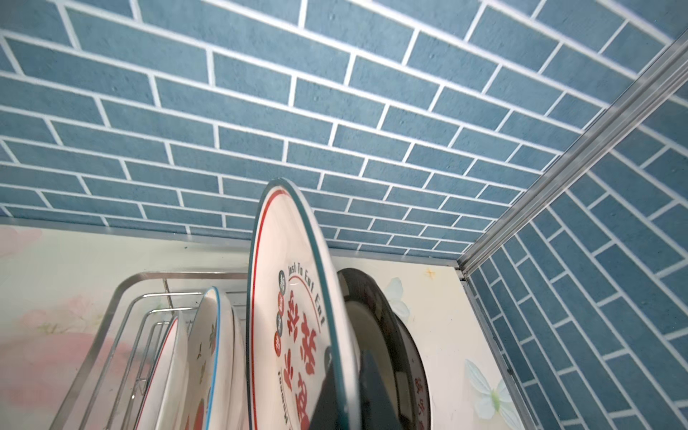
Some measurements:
Query: Is the point at column 246, row 401 or is the point at column 542, row 383 the farther one from the camera?
Result: The point at column 542, row 383
Query: From where this photo was taken, how far away is the point at column 202, row 258? Roughly is fine.
Result: 423mm
Query: Is it the point at column 472, row 241 or the point at column 632, row 173 that's closer to the camera?
Result: The point at column 632, row 173
Query: I'd like the distance from the camera to the point at column 574, row 146. Roughly is fine.
Result: 423mm
